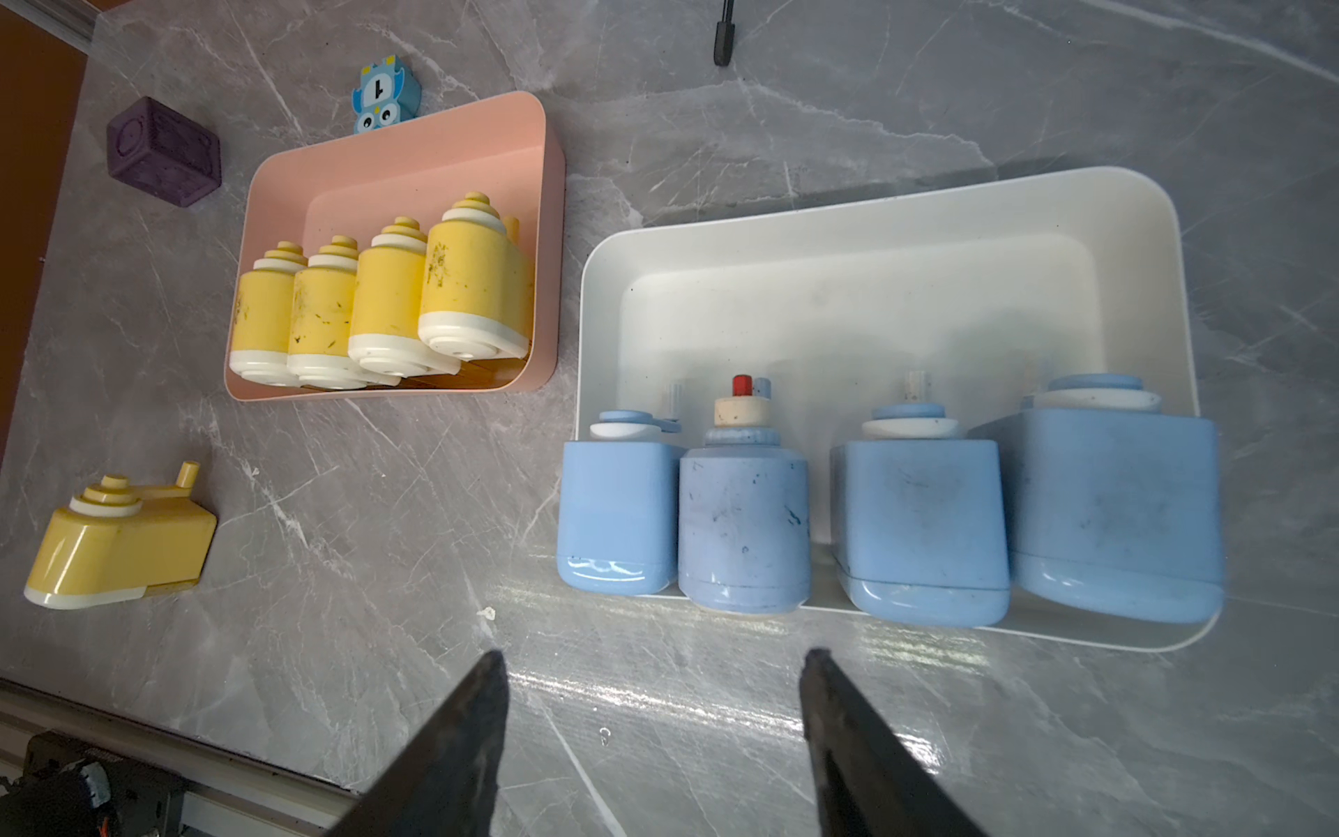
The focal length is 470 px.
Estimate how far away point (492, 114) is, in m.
0.322
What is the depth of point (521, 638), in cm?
30.1
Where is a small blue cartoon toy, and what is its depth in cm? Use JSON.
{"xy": [383, 95], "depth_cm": 38.0}
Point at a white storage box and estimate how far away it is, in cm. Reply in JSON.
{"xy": [870, 209], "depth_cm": 23.5}
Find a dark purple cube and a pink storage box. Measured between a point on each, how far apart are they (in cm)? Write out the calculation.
Dark purple cube: at (164, 153), depth ~ 41.6 cm
Pink storage box: at (404, 145), depth ~ 35.4 cm
Gap across the image ~ 24.9 cm
Depth gap = 41.6 - 35.4 = 6.2 cm
Total distance = sqrt(gap across the image**2 + depth gap**2) = sqrt(24.9**2 + 6.2**2) = 25.7 cm
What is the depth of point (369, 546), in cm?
34.6
